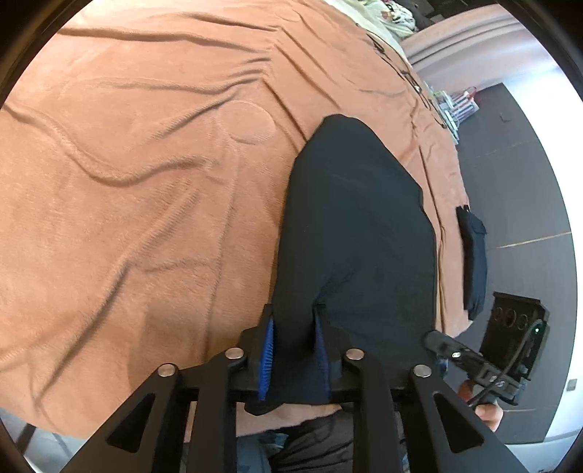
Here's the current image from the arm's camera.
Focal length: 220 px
direct distance pixel (342, 358)–the orange-brown bedspread at pixel (145, 181): 6 inches.
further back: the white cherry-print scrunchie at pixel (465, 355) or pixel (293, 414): Can't see any white cherry-print scrunchie.
